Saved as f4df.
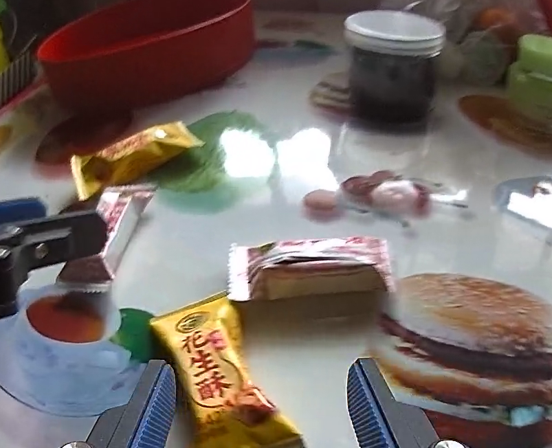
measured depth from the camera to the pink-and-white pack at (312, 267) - 6.8 inches
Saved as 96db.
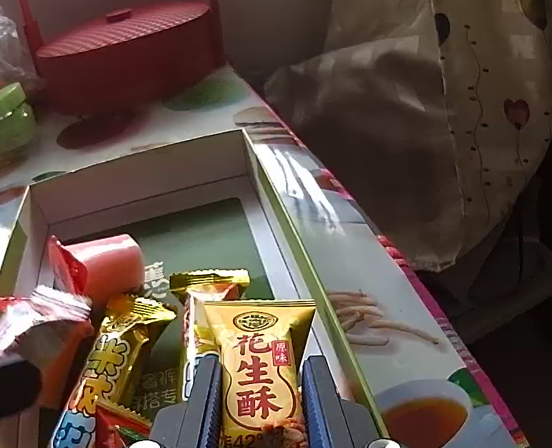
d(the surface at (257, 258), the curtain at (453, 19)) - 17.6 inches
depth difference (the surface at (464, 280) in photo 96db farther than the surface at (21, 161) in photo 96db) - 8.5 inches
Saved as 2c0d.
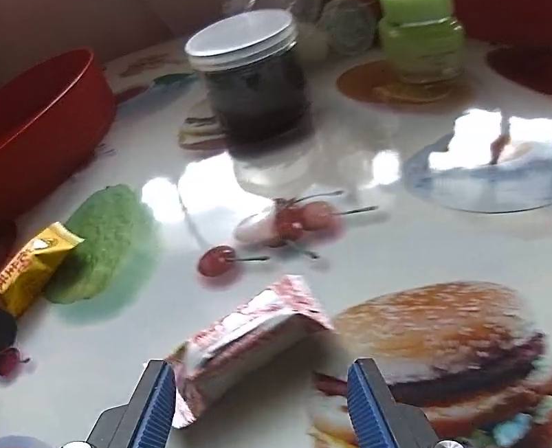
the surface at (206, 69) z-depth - 9.6 inches
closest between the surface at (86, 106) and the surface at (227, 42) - the surface at (227, 42)
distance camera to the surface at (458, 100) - 9.6 inches
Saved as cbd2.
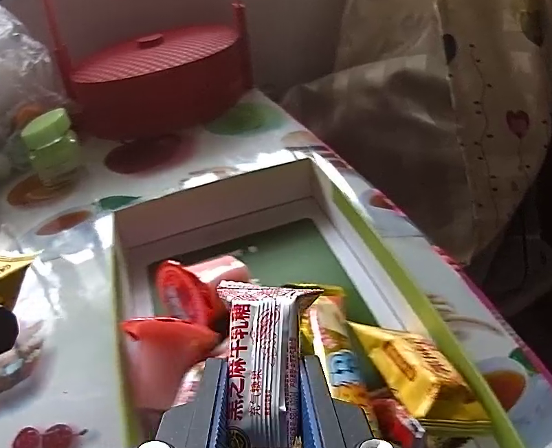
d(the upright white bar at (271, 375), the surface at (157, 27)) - 24.0 inches
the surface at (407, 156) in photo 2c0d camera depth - 8.6 inches
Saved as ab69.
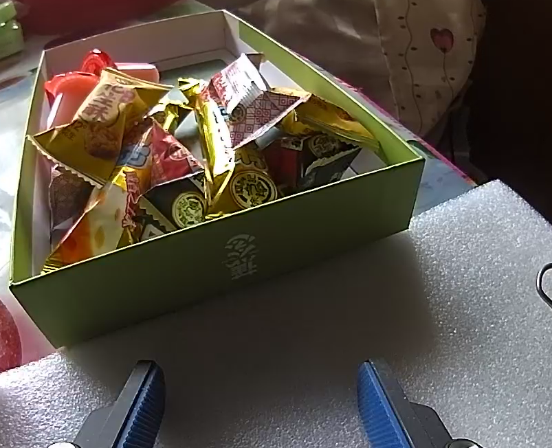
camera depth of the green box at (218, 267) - 5.5 inches
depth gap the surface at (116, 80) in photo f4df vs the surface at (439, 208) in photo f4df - 3.6 inches
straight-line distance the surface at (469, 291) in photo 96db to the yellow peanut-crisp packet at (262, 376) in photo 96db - 22.0 inches
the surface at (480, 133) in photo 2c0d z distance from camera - 8.6 inches
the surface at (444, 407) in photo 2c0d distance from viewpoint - 5.1 inches
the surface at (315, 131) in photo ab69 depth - 6.5 inches
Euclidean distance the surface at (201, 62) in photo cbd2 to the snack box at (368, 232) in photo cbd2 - 11.4 inches
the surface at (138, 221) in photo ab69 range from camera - 5.9 inches
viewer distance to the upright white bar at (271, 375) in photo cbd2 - 4.3 inches
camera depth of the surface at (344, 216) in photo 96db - 9.8 inches
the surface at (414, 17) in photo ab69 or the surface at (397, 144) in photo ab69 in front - the surface at (397, 144) in photo ab69
